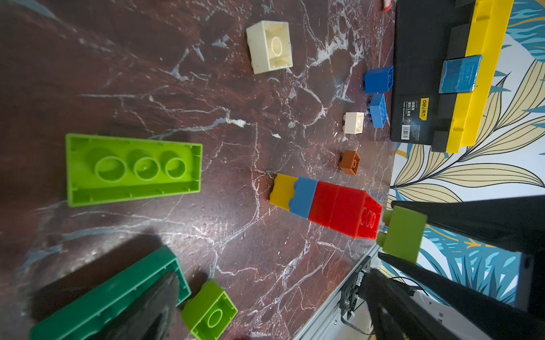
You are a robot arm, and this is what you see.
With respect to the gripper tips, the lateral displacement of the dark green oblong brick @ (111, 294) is 9 cm left.
